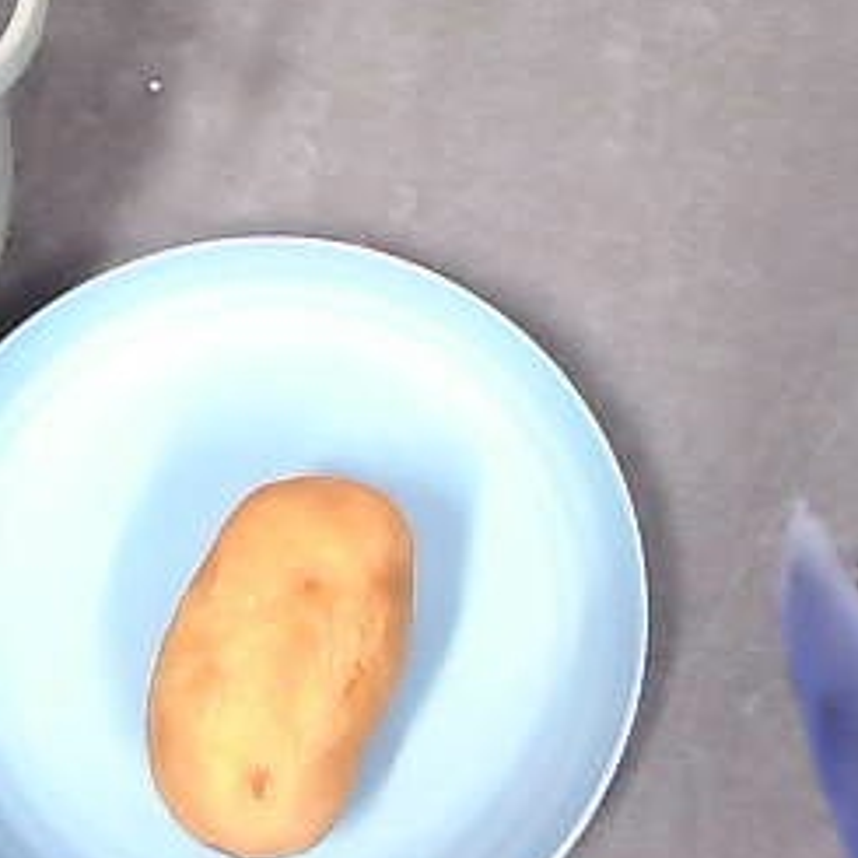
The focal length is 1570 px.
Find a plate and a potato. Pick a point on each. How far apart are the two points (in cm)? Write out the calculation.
Plate: at (208, 372), depth: about 45.3 cm
Potato: at (285, 639), depth: about 36.8 cm
Gap across the image: about 6.1 cm
Depth gap = 45.3 - 36.8 = 8.5 cm
Distance = sqrt(gap across the image^2 + depth gap^2) = sqrt(6.1^2 + 8.5^2) = 10.5 cm
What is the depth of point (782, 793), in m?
0.395
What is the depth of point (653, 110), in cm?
48.2
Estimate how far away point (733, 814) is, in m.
0.395
